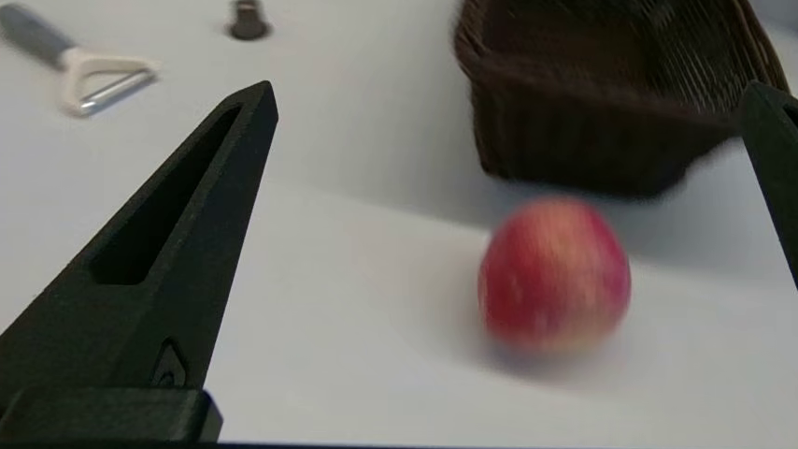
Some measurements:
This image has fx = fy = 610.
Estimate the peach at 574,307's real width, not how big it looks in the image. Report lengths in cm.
Close to 7.4 cm.
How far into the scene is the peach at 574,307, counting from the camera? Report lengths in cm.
The peach at 574,307 sits about 28.3 cm away.
